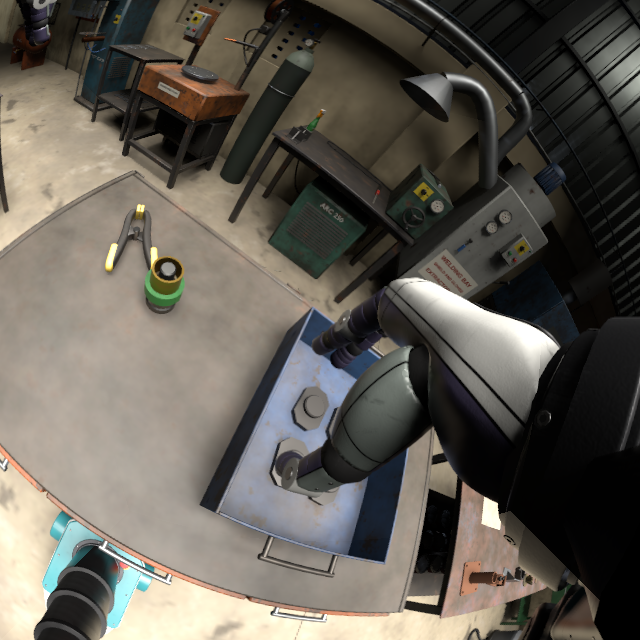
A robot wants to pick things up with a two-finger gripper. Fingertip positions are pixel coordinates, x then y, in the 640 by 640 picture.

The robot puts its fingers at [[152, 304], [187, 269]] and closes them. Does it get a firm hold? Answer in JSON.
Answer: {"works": true}

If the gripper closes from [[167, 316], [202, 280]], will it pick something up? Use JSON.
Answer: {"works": false, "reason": "slips"}

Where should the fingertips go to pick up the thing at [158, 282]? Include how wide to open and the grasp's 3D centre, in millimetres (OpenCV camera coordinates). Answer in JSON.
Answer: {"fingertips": [[141, 278], [188, 289]], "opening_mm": 74, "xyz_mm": [-225, -52, 366]}

